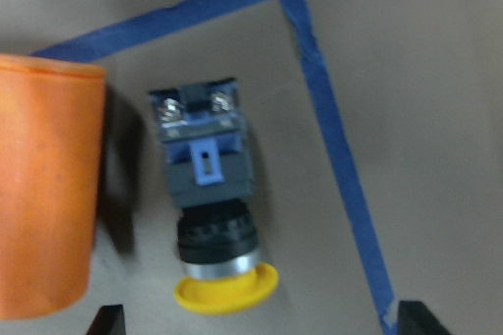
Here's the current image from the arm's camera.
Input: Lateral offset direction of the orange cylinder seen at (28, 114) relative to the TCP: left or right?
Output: Pretty sure it's left.
